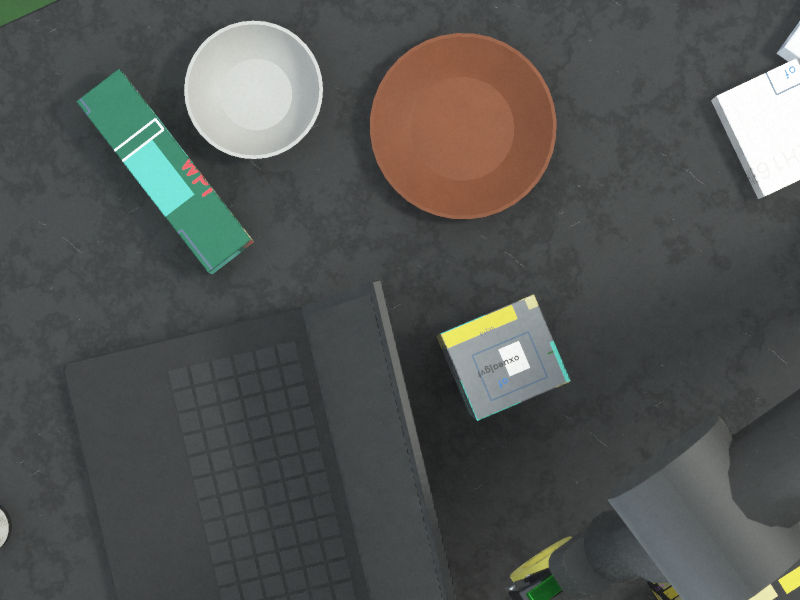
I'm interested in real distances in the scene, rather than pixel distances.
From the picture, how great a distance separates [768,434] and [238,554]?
641 millimetres

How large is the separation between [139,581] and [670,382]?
0.484 meters

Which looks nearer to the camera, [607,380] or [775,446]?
[775,446]

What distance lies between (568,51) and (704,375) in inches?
11.89

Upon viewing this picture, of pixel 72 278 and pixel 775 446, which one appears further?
pixel 72 278

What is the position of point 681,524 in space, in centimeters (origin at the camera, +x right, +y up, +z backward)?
(16.7, -13.3, -118.4)

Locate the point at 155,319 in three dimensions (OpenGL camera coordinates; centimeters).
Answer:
(-21.0, -1.7, -171.7)

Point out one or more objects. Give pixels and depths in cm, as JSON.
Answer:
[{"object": "plate", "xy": [463, 126], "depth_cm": 171.7}, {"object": "box", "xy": [765, 127], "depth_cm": 168.9}]

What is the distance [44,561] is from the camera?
5.615 ft

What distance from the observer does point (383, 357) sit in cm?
153.2

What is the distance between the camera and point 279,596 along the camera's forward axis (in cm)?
169.9

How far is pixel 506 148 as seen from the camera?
171.6 centimetres

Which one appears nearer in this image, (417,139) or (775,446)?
(775,446)

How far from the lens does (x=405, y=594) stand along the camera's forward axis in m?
1.605

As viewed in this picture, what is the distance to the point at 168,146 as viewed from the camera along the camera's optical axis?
66.23 inches

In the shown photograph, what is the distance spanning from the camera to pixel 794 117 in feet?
5.543

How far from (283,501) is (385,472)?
14.8 centimetres

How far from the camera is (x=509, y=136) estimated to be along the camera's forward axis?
1.717m
